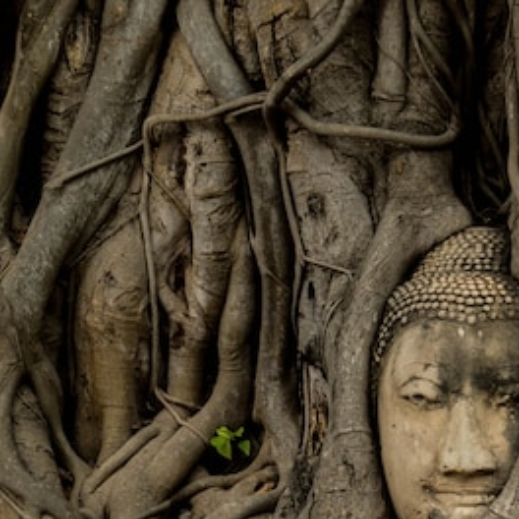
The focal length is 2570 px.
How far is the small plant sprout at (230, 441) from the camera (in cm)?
1061.7
